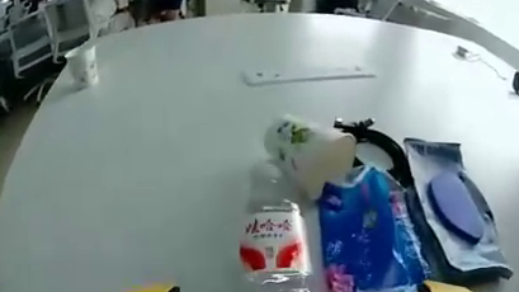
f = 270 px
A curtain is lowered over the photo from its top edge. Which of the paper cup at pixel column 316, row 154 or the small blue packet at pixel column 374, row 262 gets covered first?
the paper cup

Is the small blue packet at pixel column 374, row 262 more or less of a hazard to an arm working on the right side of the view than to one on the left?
more

